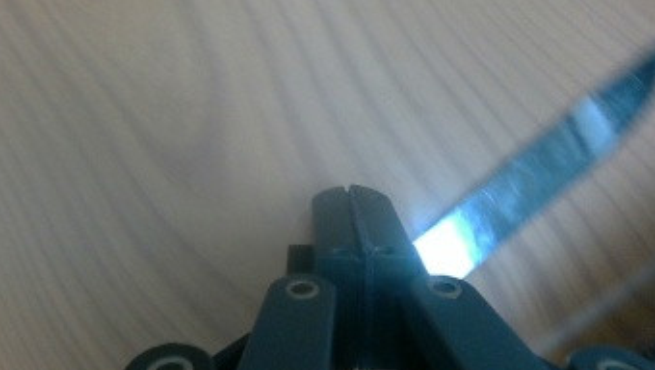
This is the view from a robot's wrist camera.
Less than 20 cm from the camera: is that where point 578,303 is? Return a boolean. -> true
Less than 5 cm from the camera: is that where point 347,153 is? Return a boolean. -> false
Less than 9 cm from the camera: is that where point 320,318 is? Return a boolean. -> true
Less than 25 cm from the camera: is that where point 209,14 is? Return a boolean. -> true
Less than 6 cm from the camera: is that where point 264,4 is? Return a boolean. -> false
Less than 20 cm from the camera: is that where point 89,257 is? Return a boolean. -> true
